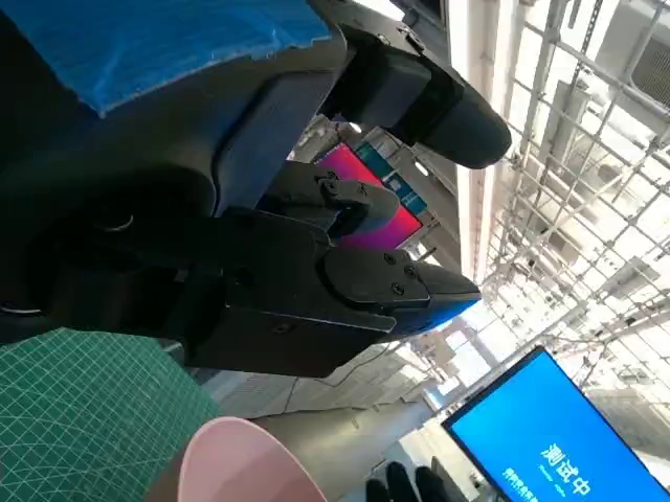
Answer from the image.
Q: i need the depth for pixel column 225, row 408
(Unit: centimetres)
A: 139.8 cm
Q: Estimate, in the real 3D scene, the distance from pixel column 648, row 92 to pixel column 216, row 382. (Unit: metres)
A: 2.920 m
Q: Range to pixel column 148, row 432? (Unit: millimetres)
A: 353 mm
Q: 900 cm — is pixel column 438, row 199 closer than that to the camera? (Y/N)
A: Y
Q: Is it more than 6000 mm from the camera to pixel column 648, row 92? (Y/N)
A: N
